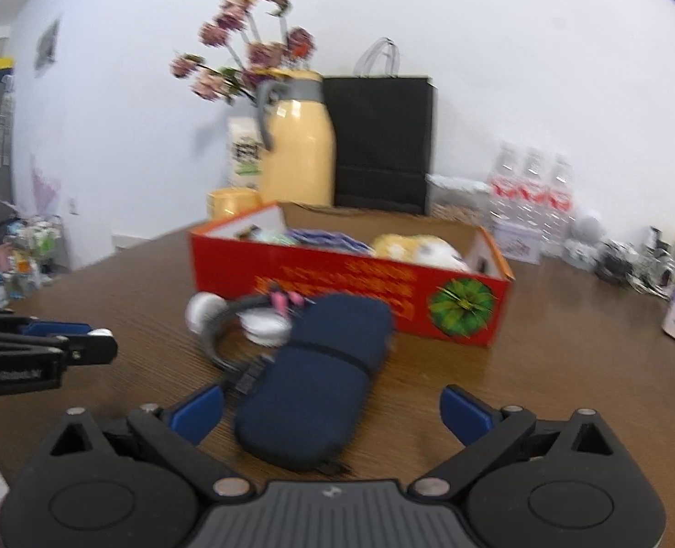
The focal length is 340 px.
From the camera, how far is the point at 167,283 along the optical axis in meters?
0.399

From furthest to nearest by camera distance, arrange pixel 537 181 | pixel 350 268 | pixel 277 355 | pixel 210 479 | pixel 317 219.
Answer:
pixel 537 181, pixel 317 219, pixel 350 268, pixel 277 355, pixel 210 479

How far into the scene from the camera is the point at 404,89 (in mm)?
587

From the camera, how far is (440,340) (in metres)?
0.304

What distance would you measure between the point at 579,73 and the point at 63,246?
7.389 ft

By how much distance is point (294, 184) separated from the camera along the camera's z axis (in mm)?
590

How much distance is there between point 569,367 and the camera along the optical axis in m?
0.266

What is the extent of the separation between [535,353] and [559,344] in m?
0.046

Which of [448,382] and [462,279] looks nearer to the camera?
[448,382]

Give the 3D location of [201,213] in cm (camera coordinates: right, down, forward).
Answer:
(-42.8, -19.8, 101.1)

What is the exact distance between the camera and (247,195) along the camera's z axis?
1.964ft

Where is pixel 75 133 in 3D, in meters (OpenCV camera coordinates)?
(-1.219, -0.705, 1.157)

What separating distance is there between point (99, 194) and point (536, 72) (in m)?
1.593

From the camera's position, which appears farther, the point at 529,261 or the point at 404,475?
the point at 529,261

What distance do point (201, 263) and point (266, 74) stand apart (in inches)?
17.87

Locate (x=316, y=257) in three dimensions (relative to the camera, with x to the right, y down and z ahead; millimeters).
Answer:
(-19, -15, 313)

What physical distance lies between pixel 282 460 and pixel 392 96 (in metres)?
0.648

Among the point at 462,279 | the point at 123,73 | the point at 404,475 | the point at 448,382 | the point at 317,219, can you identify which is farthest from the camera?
the point at 123,73

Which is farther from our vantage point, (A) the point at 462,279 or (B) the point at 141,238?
(B) the point at 141,238

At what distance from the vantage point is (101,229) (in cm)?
125.8

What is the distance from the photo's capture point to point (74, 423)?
2.48 inches

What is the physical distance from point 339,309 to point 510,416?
0.173 metres

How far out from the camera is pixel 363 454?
0.594ft
